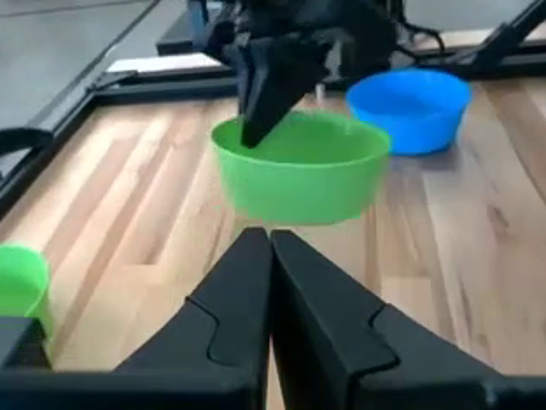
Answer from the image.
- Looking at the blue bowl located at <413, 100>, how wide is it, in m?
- 0.106 metres
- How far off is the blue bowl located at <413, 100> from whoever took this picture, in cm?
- 62.6 centimetres
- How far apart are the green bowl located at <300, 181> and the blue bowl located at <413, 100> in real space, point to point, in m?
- 0.320 metres
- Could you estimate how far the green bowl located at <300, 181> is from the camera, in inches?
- 14.2 inches
